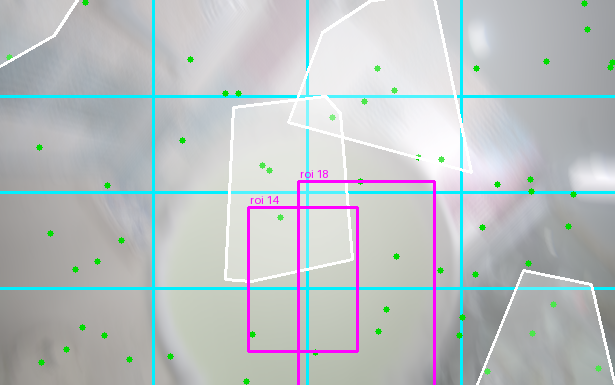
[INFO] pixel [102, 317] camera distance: 363 millimetres
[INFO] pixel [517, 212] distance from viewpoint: 652 millimetres
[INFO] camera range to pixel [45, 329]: 232 millimetres
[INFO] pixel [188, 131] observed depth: 667 millimetres
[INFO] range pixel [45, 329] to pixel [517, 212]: 1039 millimetres
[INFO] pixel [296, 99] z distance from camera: 641 millimetres
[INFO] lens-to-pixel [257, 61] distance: 639 millimetres
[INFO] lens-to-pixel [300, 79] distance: 636 millimetres
